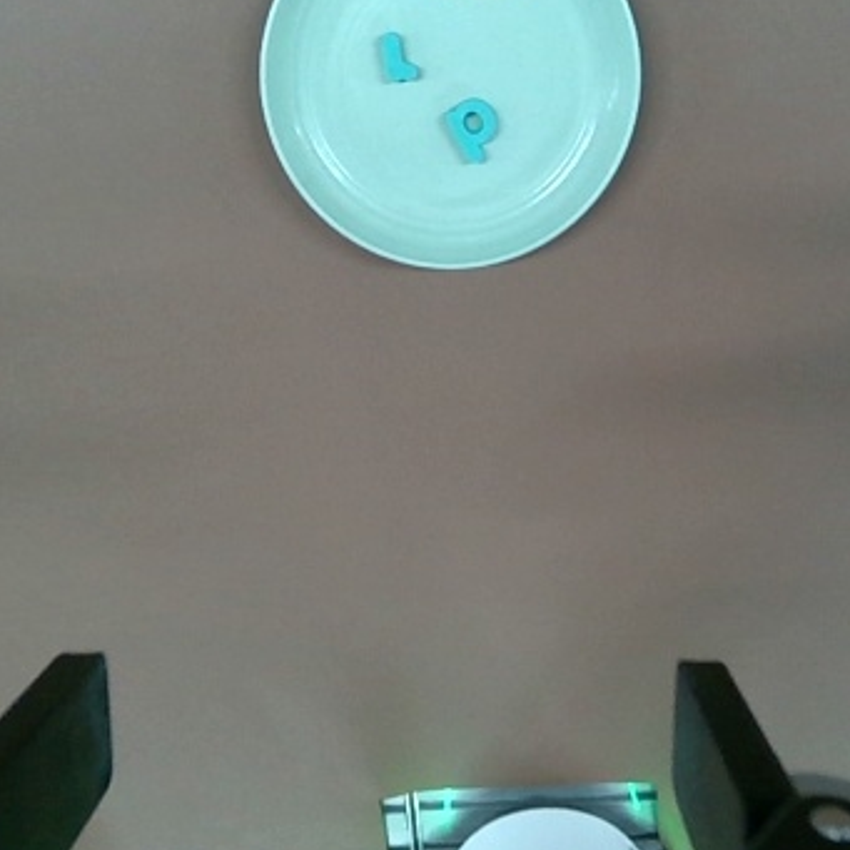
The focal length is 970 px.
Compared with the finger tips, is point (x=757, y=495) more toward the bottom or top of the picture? Top
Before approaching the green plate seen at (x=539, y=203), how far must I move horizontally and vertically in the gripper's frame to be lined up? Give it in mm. 56 millimeters to the right and 87 millimeters up
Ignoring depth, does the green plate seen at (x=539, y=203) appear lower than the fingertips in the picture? No
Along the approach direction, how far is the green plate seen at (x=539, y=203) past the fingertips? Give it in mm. Approximately 386 millimeters
